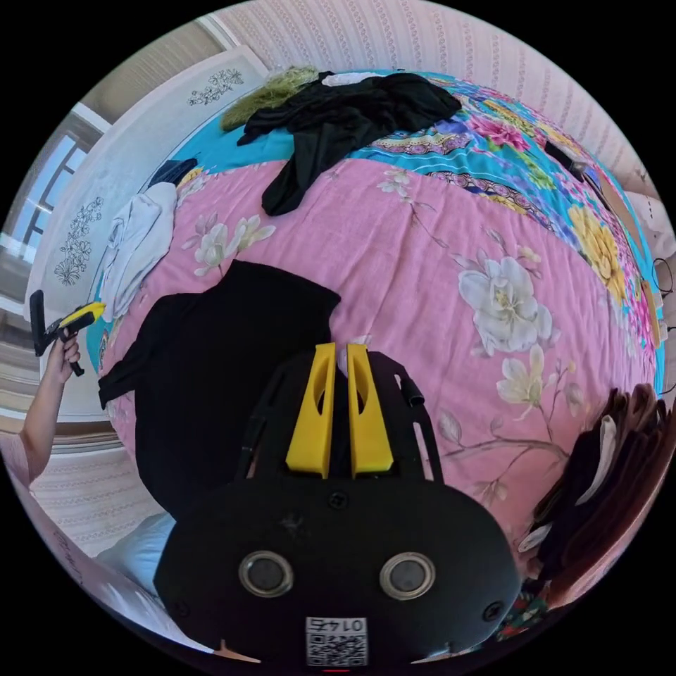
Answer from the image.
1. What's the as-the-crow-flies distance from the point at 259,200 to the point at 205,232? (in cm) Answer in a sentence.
The segment joining the point at 259,200 and the point at 205,232 has a length of 11.6 cm.
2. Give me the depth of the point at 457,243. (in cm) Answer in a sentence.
The camera's distance to the point at 457,243 comes out to 18.2 cm.
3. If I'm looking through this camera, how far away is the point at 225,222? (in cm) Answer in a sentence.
Relative to the camera, the point at 225,222 sits at a depth of 25.9 cm.
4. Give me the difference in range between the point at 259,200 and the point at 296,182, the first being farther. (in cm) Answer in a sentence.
The point at 259,200 sits deeper in the scene than the point at 296,182, by 4.2 cm.
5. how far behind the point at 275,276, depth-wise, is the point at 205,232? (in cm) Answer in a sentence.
The front-to-back separation from the point at 275,276 back to the point at 205,232 is 5.4 cm.
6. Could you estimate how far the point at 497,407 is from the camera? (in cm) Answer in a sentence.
The z-distance from the camera to the point at 497,407 is 15.5 cm.
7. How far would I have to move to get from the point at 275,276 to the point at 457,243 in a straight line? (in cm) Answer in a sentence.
The actual distance between the point at 275,276 and the point at 457,243 is close to 21.2 cm.
